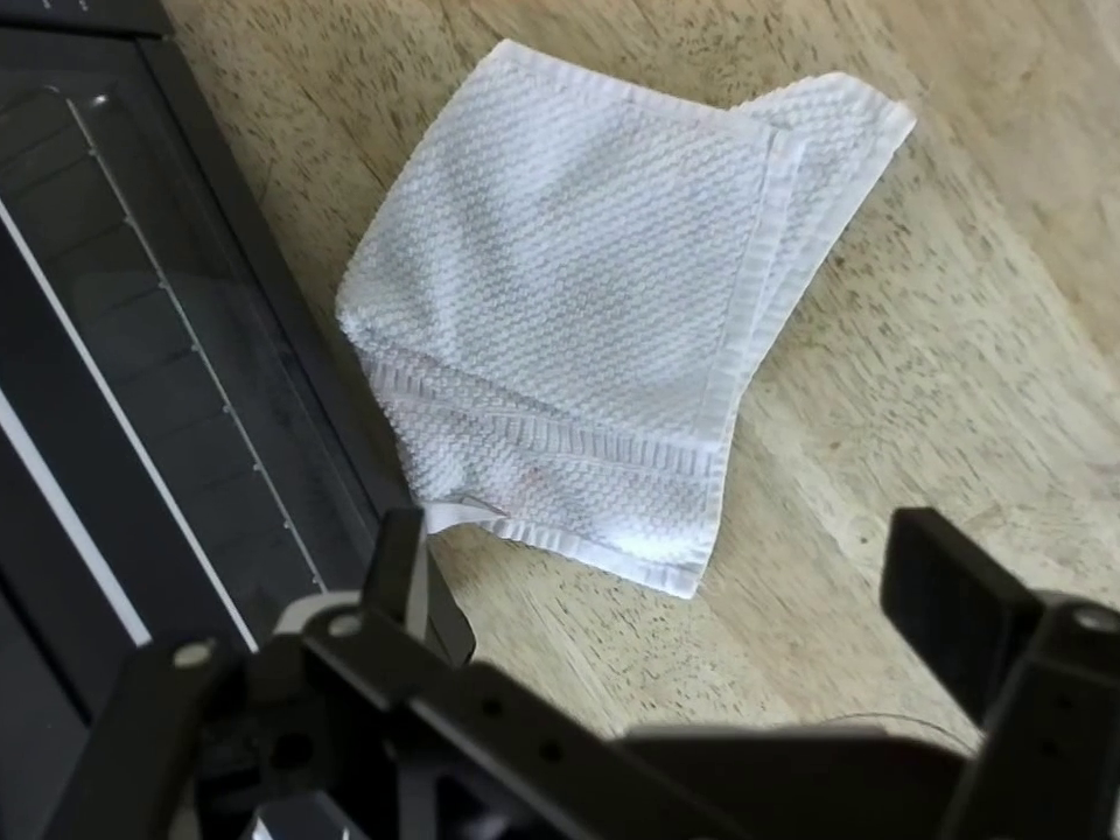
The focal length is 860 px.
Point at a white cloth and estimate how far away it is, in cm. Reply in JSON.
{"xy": [609, 223], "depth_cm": 33.9}
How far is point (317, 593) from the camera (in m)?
0.319
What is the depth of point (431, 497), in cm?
38.3
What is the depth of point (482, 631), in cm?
41.6
